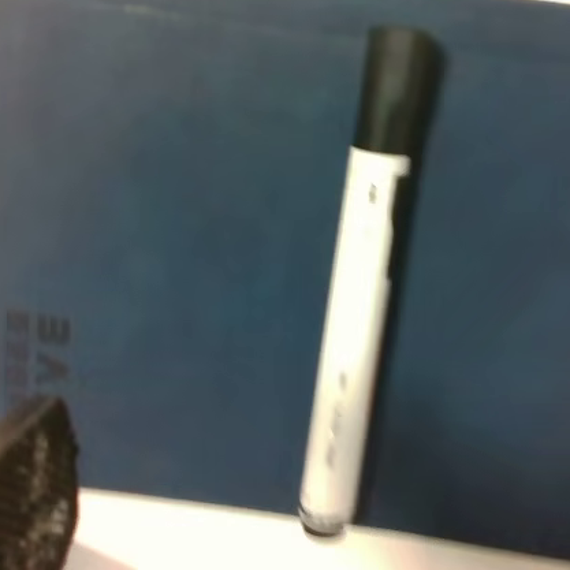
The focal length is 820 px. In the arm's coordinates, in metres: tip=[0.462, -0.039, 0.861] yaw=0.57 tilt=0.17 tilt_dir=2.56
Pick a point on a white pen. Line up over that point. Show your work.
White pen: at (401, 71)
Where the gripper would land: (396, 268)
Error right in the image ≈ 0.001 m
Error up in the image ≈ 0.053 m
Image right, in the arm's axes = (cos(yaw), sin(yaw)) = (cos(0.57), sin(0.57)) = (0.842, 0.540)
Image up, in the arm's axes = (-sin(yaw), cos(yaw)) = (-0.540, 0.842)
Move = error right × image right + error up × image up = 0.001 × (0.842, 0.540) + 0.053 × (-0.540, 0.842) = (-0.028, 0.045) m
Target = tip + move = (0.462, -0.039) + (-0.028, 0.045) = (0.434, 0.006) m
Distance to move = √((-0.028)² + 0.045²) = 0.053 m
Lined up to begin with (within 0.02 m)? 0.053 ≥ 0.02, so no
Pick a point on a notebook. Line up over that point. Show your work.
Notebook: at (157, 101)
Where the gripper would land: (396, 268)
Error right in the image ≈ -0.065 m
Error up in the image ≈ 0.045 m
Image right, in the arm's axes = (cos(yaw), sin(yaw)) = (cos(0.57), sin(0.57)) = (0.842, 0.540)
Image up, in the arm's axes = (-sin(yaw), cos(yaw)) = (-0.540, 0.842)
Move = error right × image right + error up × image up = -0.065 × (0.842, 0.540) + 0.045 × (-0.540, 0.842) = (-0.079, 0.003) m
Target = tip + move = (0.462, -0.039) + (-0.079, 0.003) = (0.383, -0.036) m
Distance to move = √((-0.079)² + 0.003²) = 0.079 m
Lined up to begin with (within 0.02 m)? 0.079 ≥ 0.02, so no
